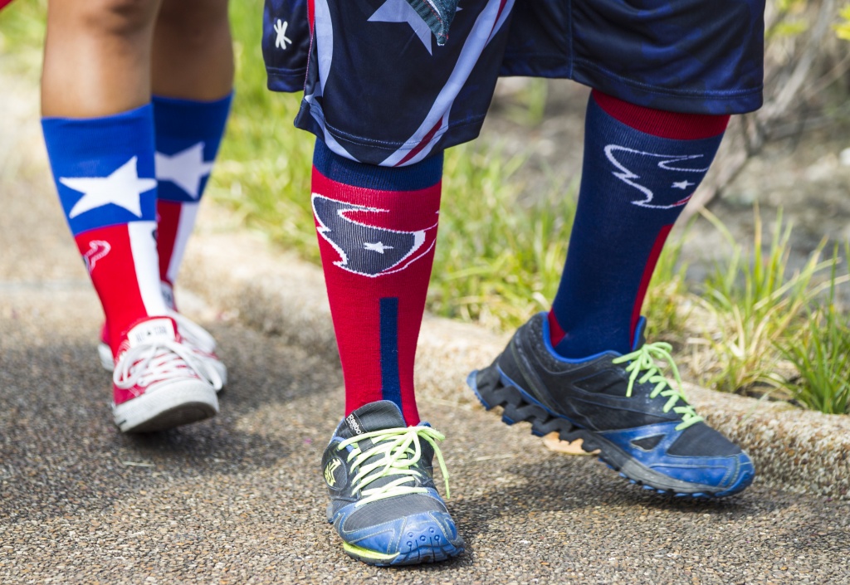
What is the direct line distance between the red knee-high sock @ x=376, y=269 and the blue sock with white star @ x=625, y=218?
roughly 0.26 m
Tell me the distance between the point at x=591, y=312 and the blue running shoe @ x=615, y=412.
roughly 0.10 m
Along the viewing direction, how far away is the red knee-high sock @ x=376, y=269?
roughly 1.28 m
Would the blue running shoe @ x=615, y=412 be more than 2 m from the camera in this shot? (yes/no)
no
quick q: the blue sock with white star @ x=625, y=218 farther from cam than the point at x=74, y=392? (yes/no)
no
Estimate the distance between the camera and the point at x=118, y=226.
roughly 1.51 m
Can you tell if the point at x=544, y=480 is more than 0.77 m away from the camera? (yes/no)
yes
